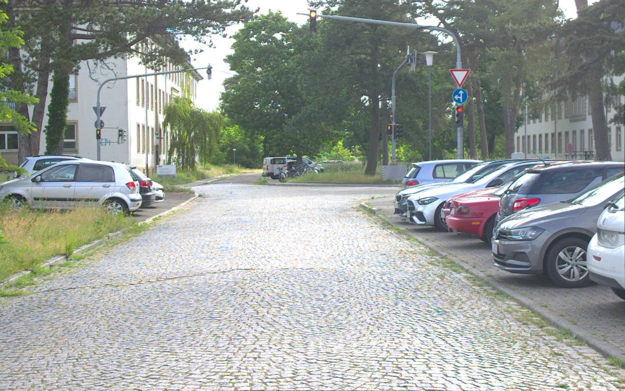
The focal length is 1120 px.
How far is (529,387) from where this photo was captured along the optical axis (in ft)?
24.9

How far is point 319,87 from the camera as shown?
7139 cm

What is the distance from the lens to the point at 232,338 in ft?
30.8

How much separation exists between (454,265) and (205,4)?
3130 centimetres

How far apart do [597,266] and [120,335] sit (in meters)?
4.93

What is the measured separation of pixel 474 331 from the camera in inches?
395

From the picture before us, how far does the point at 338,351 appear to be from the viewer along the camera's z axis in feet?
28.5

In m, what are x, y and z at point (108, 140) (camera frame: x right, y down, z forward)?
(-12.20, -3.07, 67.46)

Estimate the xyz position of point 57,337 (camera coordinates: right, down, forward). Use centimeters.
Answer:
(-220, 126, 971)

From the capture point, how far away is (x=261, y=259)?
55.0 feet

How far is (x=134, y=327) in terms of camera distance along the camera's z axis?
10.2 meters

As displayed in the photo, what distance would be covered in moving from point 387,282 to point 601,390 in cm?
625

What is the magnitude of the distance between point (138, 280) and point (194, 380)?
6.75m

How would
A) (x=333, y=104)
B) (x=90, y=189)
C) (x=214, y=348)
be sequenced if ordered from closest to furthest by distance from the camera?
(x=214, y=348) < (x=90, y=189) < (x=333, y=104)

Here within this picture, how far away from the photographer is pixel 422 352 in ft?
28.9

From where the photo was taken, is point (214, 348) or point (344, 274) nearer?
point (214, 348)

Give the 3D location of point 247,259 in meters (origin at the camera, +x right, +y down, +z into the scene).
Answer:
(-0.95, 1.02, 16.85)

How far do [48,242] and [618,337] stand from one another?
10802 millimetres

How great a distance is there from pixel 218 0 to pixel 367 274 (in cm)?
3533

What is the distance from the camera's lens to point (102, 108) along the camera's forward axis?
251ft

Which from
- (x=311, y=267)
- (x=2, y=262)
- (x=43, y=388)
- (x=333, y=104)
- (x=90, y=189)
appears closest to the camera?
(x=43, y=388)

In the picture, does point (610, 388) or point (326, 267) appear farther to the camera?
point (326, 267)

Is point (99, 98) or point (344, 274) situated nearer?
point (344, 274)
